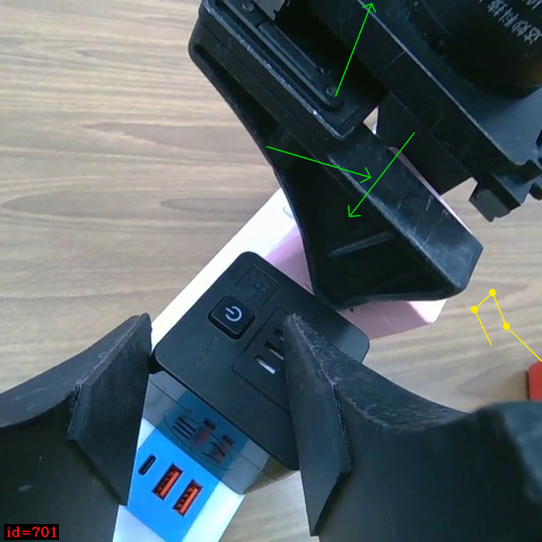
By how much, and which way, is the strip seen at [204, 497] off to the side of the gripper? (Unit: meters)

0.006 to the left

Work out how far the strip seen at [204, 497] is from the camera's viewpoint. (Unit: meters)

0.170

